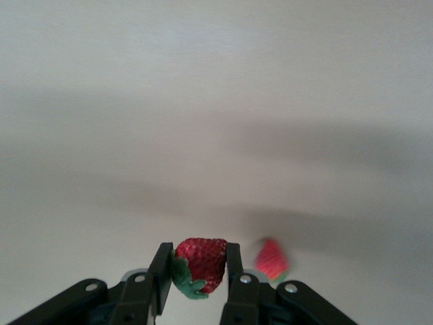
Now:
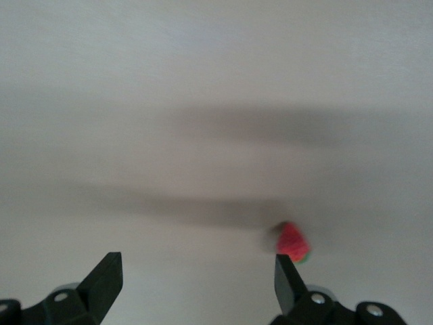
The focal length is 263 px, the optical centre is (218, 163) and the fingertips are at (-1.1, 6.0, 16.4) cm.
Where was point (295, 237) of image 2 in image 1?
[273, 255]
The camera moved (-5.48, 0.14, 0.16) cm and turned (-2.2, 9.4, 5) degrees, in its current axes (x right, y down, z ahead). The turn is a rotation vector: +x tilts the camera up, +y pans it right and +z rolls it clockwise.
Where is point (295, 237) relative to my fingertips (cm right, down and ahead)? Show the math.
Match in image 1: (273, 255)
Lens distortion: small
Corrected for the turn = (273, 255) rotated by (2.2, -9.4, -5) degrees = (236, 239)
Shift in x = 236 - 295 = -59 px
Pixels from centre = 236 - 218 = 18 px
Depth = (focal length * move right - pixels from centre * move ahead) / shift = (263 * (-5.48) - 18 * 0.16) / (-59) = (-1441.24 - 2.88) / (-59) = -1444.12 / (-59) = 24.5 cm
Right of the camera ~ 7.3 cm
Down from the camera ~ 6.9 cm
Offset = (right, down, depth) - fingertips = (7.3, 6.9, 24.5) - (-1.1, 6.0, 16.4) = (8.4, 0.9, 8.1) cm
Between the fingers? no
